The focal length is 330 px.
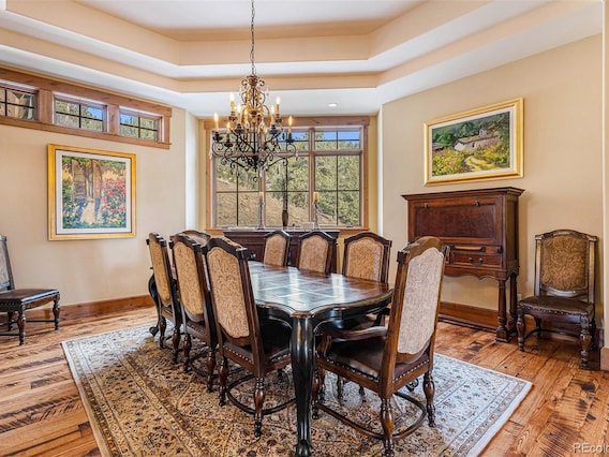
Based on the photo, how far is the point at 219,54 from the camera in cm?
400

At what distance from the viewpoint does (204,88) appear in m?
4.40

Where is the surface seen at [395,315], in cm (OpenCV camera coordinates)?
(42, 41, 156)

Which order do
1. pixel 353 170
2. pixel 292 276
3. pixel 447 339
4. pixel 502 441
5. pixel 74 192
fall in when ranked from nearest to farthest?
pixel 502 441, pixel 292 276, pixel 447 339, pixel 74 192, pixel 353 170

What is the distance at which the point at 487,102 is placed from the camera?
3.83 m

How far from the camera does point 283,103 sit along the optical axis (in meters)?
4.89

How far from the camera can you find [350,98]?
4647mm

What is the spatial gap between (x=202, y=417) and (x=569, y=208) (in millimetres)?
3669

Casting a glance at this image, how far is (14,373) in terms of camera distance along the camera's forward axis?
2567mm

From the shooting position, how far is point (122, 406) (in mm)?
2095

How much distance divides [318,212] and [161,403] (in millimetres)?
3762

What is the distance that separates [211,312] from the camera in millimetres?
2260

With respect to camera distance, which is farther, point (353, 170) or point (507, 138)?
point (353, 170)

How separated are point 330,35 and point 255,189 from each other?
2520mm

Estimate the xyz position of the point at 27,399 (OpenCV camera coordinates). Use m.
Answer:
(-1.84, 1.14, 2.19)

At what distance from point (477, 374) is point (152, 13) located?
4.52m

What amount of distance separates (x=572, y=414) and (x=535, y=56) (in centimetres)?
332

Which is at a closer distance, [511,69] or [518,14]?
[518,14]

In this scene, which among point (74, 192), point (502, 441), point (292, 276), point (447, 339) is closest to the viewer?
point (502, 441)

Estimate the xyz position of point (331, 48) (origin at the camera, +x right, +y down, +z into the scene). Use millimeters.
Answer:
(318, -2102, 3919)

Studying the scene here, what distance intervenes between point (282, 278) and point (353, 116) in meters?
3.59

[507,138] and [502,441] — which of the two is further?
[507,138]

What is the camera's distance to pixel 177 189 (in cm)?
495
